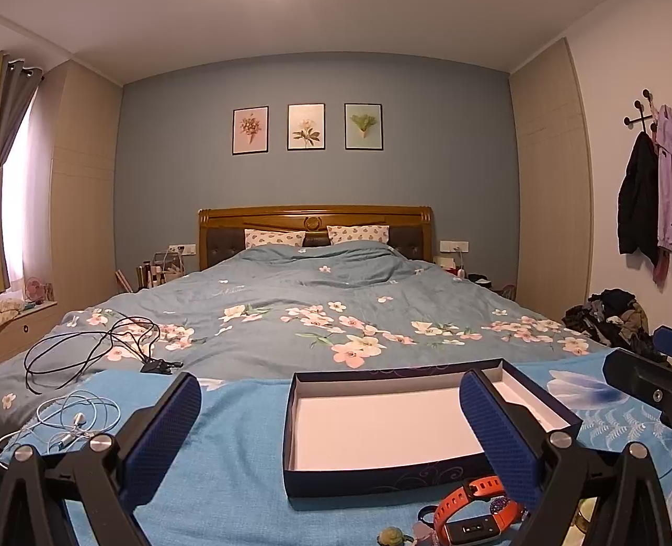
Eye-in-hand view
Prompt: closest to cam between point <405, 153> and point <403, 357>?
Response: point <403, 357>

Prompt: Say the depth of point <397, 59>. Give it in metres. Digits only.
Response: 2.27

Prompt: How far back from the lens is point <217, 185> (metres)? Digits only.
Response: 2.40

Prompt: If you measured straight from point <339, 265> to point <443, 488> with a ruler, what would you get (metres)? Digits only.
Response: 1.75

